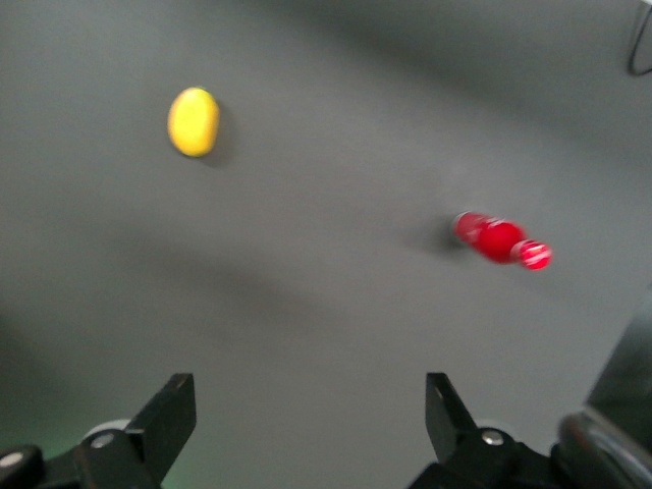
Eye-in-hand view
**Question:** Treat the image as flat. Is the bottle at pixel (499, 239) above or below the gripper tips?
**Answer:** In the image, the bottle at pixel (499, 239) is above the gripper tips.

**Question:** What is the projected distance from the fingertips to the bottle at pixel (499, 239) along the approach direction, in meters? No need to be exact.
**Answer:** Around 0.27 meters forward.

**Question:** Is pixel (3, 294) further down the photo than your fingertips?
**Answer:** No.

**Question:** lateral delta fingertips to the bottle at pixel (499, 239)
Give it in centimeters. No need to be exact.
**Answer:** 19 centimeters right or so.

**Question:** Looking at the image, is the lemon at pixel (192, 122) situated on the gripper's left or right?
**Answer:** Hmm, left.

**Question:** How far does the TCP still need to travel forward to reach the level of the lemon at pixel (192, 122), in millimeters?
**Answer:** About 346 millimeters, forward only.

